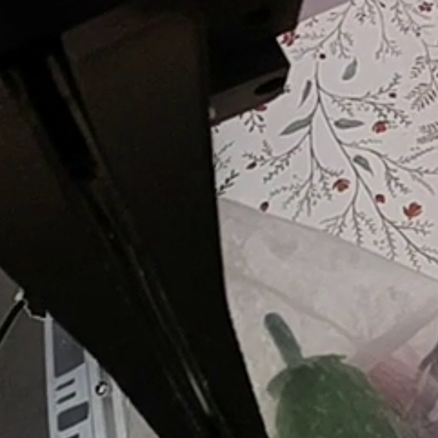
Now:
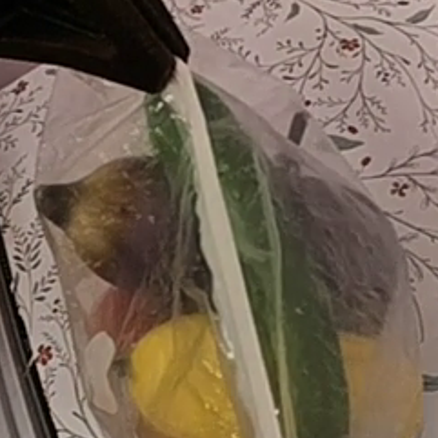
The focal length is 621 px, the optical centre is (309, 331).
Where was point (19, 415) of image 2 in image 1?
hidden
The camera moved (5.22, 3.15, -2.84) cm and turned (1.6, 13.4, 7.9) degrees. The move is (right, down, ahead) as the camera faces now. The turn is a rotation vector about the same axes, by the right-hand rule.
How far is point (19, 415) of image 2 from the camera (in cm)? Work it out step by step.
Same point in image 1: hidden, so can't triangulate
Depth by eye ≈ 37.3 cm
